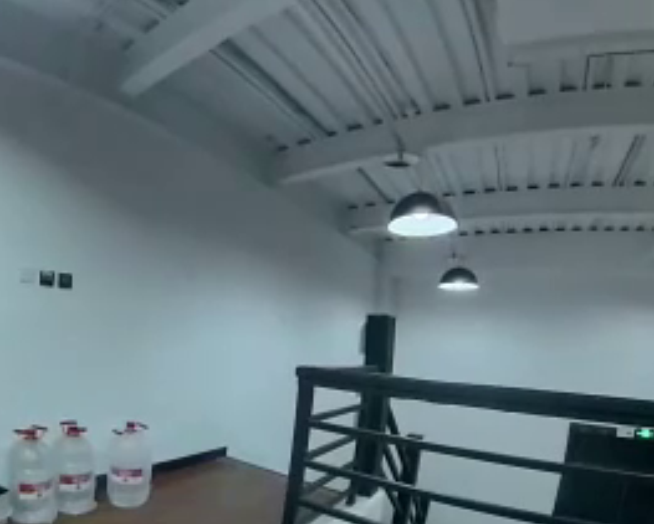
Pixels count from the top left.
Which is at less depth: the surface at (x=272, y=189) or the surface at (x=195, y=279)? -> the surface at (x=195, y=279)
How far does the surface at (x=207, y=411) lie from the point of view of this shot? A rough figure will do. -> about 2.6 m
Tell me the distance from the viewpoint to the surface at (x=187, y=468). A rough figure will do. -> about 2.4 m
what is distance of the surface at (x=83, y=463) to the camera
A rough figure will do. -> about 1.5 m
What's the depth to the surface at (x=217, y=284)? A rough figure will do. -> about 2.9 m
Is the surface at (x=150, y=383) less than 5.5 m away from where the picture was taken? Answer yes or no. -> yes
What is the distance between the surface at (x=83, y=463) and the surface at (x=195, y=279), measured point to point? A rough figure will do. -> about 1.6 m
